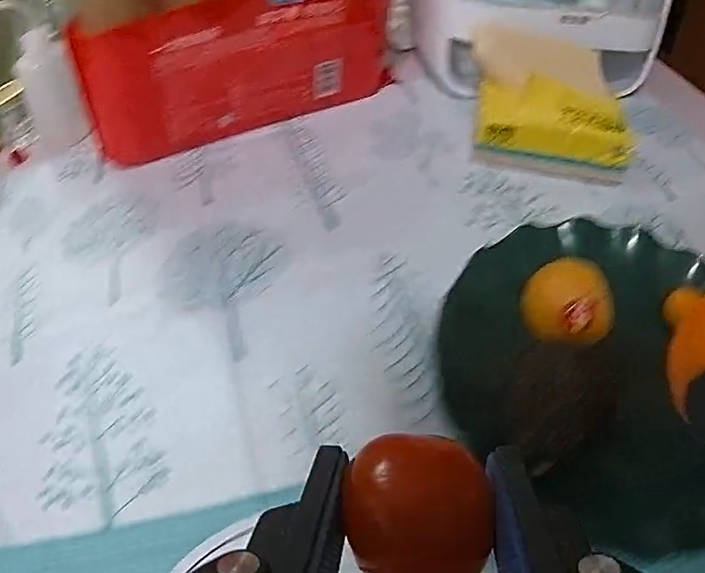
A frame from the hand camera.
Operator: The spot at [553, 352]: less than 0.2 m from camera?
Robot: nope
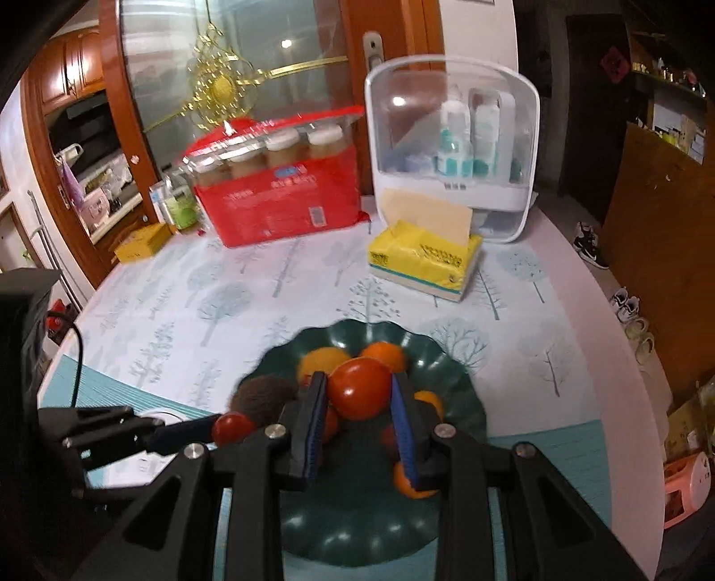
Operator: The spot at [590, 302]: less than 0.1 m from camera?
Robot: nope
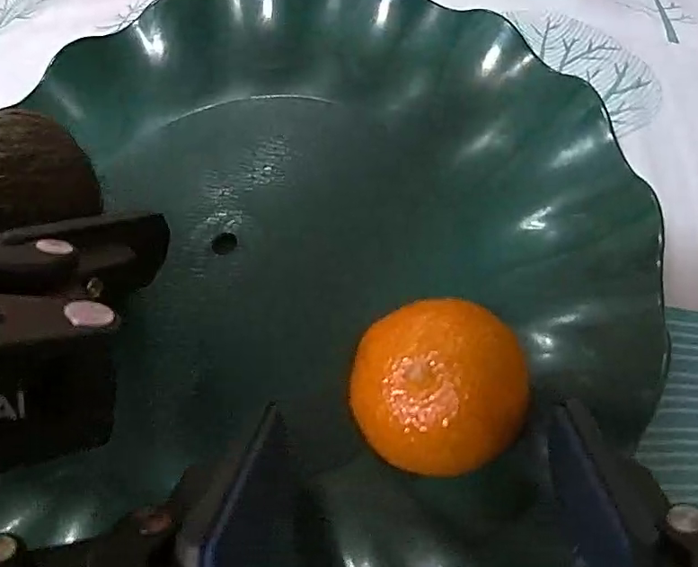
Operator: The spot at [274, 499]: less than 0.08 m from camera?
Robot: nope
